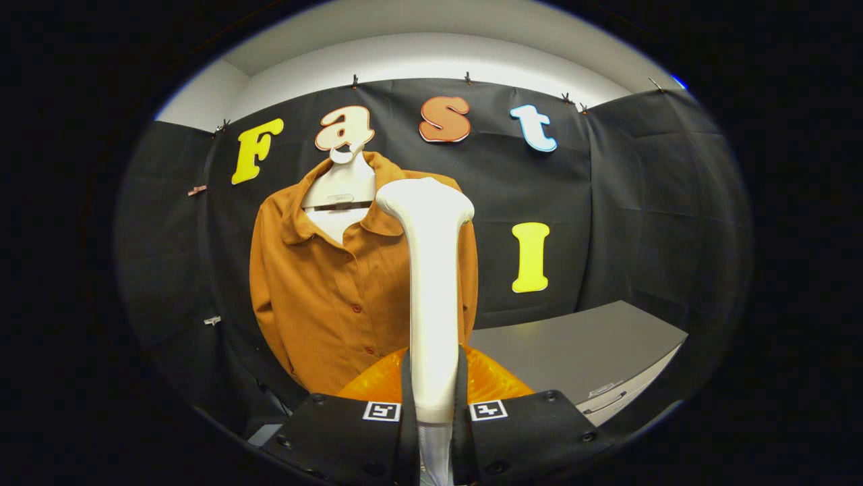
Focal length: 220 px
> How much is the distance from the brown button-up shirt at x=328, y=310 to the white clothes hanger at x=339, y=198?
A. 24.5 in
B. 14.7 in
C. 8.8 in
C
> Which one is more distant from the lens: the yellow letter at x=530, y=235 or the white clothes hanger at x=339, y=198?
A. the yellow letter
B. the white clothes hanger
A
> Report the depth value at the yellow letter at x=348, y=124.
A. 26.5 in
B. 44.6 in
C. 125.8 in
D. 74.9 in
A
